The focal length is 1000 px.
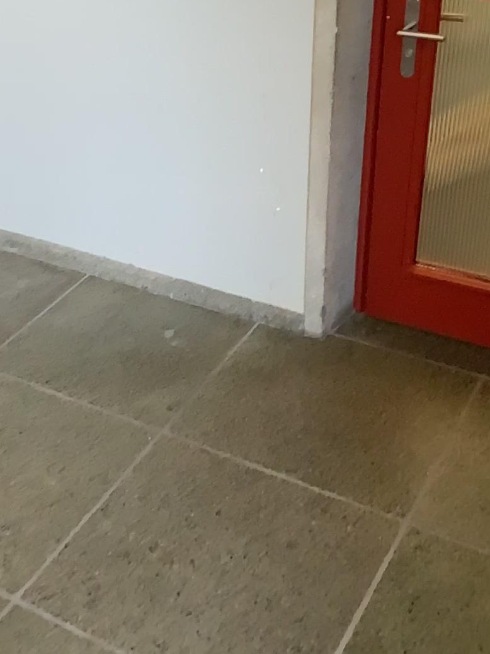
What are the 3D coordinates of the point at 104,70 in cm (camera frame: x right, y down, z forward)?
(-45, -83, 318)

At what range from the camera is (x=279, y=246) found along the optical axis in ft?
10.5

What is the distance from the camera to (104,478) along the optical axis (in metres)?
2.75

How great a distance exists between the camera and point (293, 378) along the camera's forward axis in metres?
3.11

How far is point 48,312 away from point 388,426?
1225 millimetres

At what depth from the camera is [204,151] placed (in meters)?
3.16

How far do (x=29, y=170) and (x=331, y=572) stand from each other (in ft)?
6.11

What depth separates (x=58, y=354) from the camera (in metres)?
3.21

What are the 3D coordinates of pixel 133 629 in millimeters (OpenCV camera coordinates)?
(-257, 688, 2338)

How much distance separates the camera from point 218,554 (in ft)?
8.30

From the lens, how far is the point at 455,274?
125 inches

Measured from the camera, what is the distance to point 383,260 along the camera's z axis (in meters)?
3.24

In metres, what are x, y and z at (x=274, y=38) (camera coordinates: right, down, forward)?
(0.09, -0.82, 2.82)

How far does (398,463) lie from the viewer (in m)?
2.80
